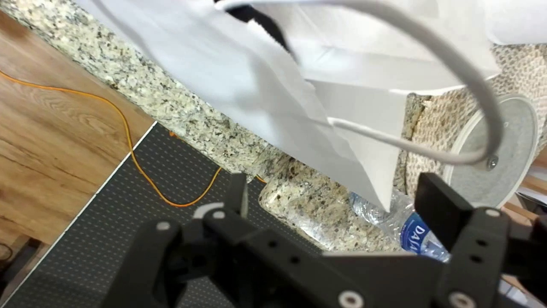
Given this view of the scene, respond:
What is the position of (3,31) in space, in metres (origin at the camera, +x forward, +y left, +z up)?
(0.996, 0.864, 0.393)

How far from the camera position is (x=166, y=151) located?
1308mm

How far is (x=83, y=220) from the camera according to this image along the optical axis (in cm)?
125.8

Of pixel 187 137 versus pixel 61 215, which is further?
pixel 61 215

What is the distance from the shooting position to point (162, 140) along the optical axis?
50.77 inches

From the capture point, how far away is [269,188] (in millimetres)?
437

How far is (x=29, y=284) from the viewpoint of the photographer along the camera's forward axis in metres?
1.248

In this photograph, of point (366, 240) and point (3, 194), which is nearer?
point (366, 240)

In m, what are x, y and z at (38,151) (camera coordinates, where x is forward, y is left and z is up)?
(1.130, 0.855, 0.012)

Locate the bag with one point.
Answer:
(231, 81)

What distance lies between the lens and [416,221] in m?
0.375

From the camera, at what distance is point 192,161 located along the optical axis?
136.5 centimetres

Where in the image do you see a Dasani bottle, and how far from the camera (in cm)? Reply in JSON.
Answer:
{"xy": [414, 233], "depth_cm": 37.2}

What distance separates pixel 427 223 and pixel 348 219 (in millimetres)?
359

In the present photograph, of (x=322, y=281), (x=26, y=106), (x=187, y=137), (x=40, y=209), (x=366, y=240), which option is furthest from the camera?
(x=40, y=209)

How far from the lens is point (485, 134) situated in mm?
551

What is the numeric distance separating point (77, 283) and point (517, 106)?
1606 millimetres

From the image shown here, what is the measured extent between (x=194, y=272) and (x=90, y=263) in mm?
1475

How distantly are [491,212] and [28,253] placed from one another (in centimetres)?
153.5
